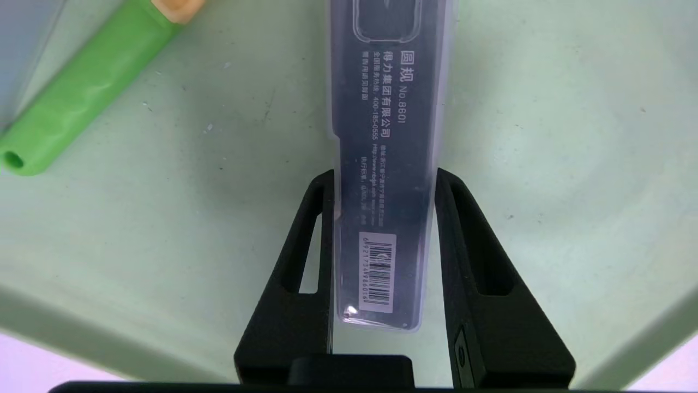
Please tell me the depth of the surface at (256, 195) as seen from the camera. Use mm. Its depth is about 131 millimeters.
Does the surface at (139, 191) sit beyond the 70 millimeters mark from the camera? Yep
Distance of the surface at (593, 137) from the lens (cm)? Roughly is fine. Roughly 14 centimeters.
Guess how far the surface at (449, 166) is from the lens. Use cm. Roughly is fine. That's 13 centimeters.
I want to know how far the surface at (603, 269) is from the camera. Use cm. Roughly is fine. Roughly 16 centimeters.
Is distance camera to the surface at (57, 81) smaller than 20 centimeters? Yep
